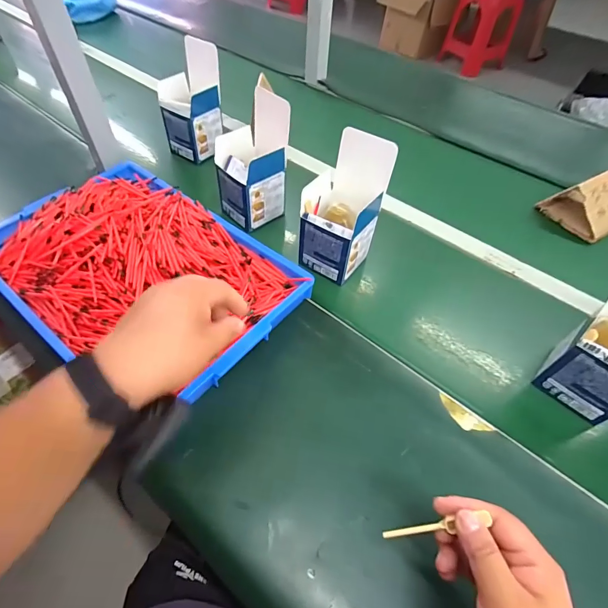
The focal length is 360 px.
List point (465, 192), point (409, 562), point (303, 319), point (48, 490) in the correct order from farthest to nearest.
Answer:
point (465, 192), point (303, 319), point (409, 562), point (48, 490)

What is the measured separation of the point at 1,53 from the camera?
3.704 feet

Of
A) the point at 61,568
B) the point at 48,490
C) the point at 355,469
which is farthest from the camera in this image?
the point at 61,568

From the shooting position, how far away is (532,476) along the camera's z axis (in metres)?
0.384

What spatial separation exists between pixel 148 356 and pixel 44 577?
0.617m

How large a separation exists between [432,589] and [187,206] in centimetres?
55.7

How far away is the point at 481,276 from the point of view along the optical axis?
1.081 metres

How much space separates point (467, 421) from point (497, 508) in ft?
0.468

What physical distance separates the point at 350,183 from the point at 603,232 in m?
0.443

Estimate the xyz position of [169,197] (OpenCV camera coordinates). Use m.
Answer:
(-0.206, -0.161, 0.554)

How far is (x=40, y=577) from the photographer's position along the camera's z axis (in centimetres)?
57.7

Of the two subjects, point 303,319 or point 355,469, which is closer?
point 355,469

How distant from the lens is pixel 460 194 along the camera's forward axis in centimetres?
82.5

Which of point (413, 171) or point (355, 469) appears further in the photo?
point (413, 171)

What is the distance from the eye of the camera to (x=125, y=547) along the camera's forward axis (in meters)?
0.666

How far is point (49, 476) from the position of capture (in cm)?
25.9

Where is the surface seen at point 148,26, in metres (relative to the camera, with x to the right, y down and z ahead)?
(-0.587, -1.040, 1.385)

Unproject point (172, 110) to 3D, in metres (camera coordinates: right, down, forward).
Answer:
(-0.248, -0.363, 0.690)

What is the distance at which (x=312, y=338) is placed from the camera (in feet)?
1.611

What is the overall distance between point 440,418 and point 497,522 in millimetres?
147

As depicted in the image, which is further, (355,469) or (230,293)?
(355,469)

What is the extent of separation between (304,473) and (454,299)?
3.053 feet

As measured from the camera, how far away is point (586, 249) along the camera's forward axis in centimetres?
64.3
